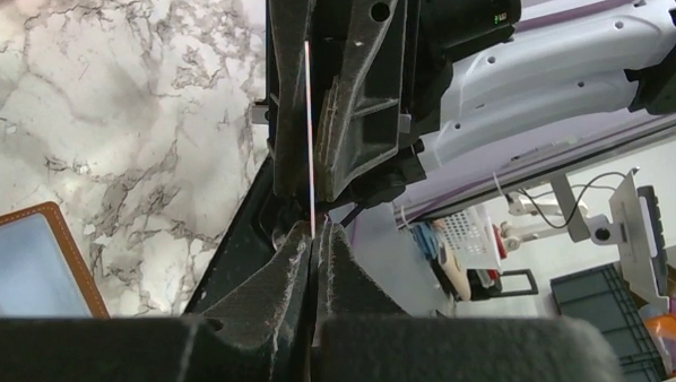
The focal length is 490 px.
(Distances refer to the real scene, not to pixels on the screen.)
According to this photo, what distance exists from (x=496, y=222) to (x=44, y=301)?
4.481 feet

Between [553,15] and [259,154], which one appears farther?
[259,154]

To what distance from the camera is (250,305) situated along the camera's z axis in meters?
0.084

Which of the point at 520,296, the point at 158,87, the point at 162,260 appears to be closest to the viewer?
the point at 162,260

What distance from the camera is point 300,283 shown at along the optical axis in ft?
0.317

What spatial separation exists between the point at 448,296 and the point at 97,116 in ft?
2.720

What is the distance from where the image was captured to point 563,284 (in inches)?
111.19

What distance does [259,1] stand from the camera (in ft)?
2.101

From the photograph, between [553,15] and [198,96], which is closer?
[553,15]

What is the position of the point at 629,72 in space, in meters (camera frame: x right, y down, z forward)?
(0.236, -0.096, 0.388)

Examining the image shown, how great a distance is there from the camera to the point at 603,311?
2659 millimetres

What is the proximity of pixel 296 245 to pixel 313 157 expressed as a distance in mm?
52

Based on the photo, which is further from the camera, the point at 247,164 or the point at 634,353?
the point at 634,353

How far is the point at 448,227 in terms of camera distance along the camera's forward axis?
44.07 inches

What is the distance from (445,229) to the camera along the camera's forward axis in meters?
1.090

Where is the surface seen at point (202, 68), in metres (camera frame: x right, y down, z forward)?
(-0.126, -0.115, 0.453)

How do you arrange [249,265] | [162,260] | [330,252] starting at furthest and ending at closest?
[249,265] → [162,260] → [330,252]

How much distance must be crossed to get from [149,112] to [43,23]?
0.295 ft

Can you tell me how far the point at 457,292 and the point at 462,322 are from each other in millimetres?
1014

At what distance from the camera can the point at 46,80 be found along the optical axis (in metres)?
0.288

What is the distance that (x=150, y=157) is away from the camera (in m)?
0.350

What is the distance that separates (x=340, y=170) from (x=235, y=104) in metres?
0.341

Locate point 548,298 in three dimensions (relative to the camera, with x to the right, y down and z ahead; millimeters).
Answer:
(1223, 624, 2842)
